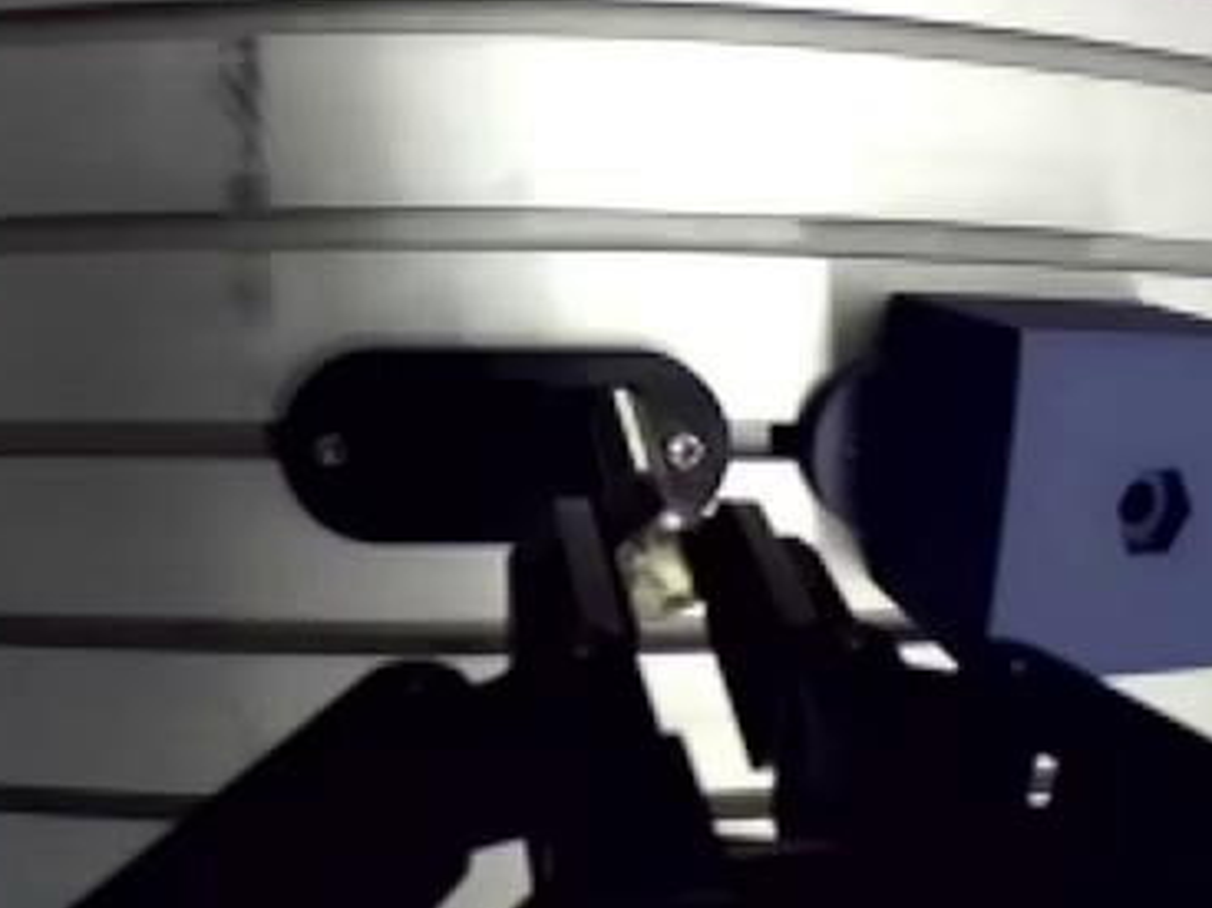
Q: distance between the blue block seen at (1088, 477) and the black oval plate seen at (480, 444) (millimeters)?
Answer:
I'd say 134 mm.
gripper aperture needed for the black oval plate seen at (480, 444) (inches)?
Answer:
Approximately 1.8 in.
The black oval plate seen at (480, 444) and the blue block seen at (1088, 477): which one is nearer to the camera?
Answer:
The blue block, by the look of it.
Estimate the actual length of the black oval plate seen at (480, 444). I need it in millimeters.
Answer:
I'd say 106 mm.
